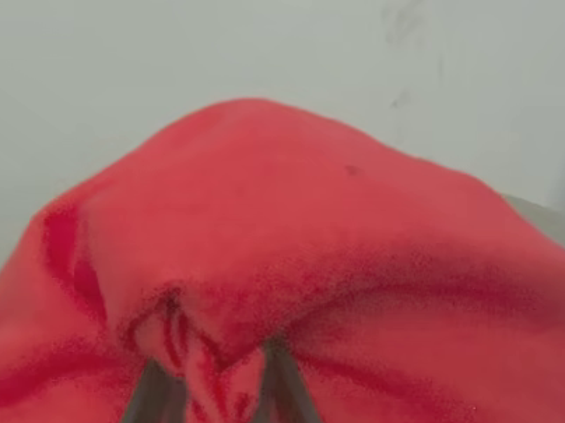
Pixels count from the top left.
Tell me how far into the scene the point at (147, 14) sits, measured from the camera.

56.1 centimetres.

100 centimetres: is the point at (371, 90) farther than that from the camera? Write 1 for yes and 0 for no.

0

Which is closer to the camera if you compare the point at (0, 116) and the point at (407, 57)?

The point at (0, 116).

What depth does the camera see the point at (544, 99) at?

95.5 centimetres.

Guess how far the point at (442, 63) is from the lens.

80.2 centimetres.

